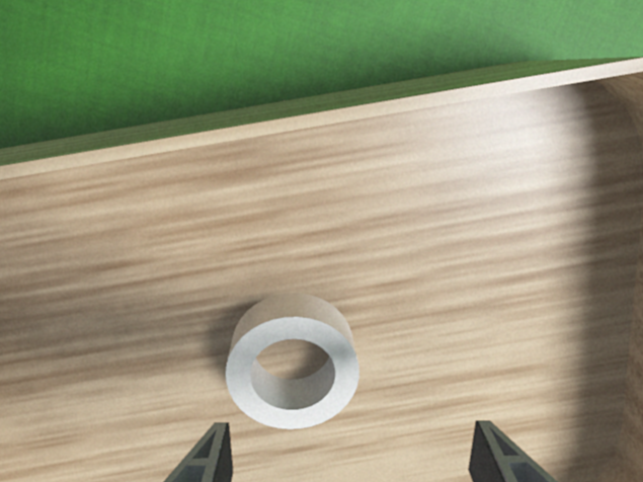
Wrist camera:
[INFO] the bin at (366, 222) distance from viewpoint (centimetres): 17
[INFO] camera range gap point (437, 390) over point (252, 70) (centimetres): 5
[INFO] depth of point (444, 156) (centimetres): 17
